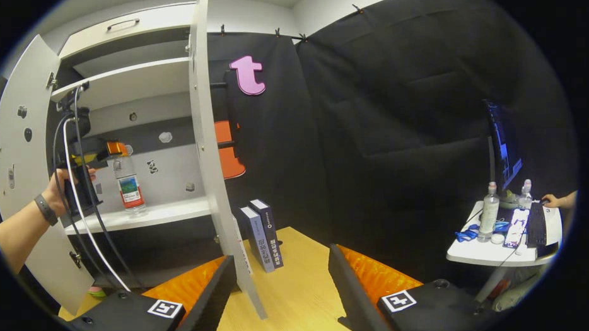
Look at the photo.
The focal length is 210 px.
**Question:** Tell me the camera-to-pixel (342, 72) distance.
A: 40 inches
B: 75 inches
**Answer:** A

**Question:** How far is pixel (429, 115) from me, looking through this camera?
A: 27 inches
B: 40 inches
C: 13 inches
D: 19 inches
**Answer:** A

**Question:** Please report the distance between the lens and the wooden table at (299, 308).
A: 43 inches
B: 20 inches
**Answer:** B

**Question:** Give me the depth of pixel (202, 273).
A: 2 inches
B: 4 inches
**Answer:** B

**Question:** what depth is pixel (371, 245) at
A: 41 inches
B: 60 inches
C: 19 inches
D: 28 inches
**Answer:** A

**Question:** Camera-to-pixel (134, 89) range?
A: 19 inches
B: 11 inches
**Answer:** A

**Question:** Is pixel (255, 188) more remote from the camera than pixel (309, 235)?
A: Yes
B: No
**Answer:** B

